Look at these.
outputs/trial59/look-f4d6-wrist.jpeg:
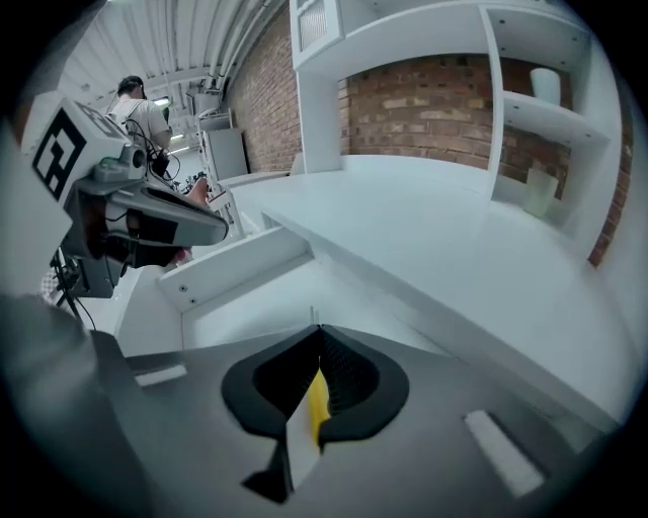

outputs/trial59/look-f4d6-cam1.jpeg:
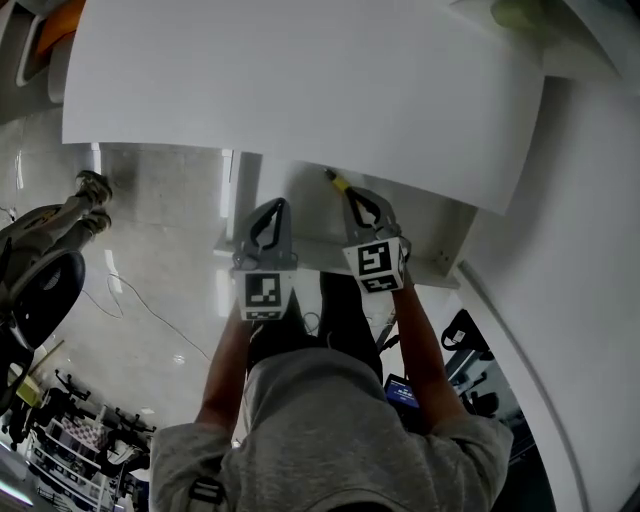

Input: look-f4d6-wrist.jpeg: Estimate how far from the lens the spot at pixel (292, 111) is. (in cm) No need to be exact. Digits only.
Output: 101
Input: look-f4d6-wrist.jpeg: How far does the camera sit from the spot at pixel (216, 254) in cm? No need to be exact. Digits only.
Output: 22
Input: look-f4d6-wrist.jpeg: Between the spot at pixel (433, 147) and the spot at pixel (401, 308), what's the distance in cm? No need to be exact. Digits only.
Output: 69
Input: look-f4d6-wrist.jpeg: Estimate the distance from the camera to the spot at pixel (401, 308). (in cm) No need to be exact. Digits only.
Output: 18
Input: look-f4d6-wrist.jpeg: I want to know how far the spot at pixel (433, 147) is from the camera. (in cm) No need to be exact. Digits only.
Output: 47
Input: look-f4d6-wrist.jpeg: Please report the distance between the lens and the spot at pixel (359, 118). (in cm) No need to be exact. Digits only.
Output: 65
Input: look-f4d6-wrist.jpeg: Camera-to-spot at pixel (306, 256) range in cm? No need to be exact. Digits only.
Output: 33
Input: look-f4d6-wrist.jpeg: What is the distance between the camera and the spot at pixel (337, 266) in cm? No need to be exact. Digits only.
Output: 26
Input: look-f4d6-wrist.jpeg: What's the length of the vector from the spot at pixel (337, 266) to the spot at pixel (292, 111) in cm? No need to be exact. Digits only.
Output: 146
